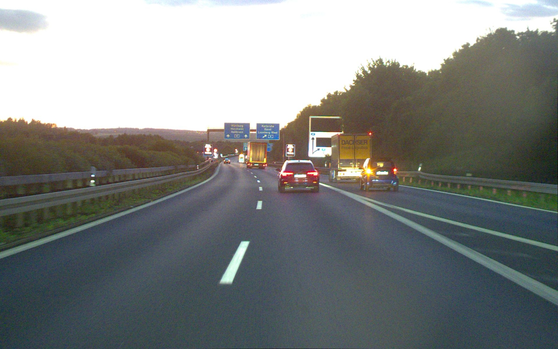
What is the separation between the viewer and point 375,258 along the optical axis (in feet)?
49.9

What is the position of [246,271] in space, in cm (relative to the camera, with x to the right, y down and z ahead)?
(-41, 136, 1357)

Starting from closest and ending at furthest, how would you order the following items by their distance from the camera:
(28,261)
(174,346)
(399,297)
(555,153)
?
(174,346) < (399,297) < (28,261) < (555,153)

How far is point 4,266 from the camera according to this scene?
46.2ft

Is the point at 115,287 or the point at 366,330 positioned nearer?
the point at 366,330

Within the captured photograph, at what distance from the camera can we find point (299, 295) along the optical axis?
11204 mm

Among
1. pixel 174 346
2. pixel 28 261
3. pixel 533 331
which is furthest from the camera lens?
pixel 28 261

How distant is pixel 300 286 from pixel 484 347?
4.17 metres

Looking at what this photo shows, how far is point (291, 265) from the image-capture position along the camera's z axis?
1424cm

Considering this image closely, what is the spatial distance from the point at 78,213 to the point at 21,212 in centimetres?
723

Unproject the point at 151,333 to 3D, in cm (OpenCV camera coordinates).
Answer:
(-111, 142, 878)

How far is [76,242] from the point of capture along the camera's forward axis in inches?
709

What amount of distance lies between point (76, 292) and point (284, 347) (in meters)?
4.09

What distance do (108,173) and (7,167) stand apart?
1053 centimetres

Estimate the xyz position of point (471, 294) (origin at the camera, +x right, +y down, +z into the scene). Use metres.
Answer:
(2.17, 1.37, 11.13)

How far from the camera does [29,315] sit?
965 centimetres

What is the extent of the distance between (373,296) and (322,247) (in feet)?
20.3

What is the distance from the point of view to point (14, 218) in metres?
21.7

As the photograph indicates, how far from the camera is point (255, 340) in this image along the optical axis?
8439 mm

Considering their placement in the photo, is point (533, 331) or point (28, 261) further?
point (28, 261)

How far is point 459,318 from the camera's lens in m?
9.61

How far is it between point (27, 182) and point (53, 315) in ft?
36.7

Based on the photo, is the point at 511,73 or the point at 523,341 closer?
the point at 523,341
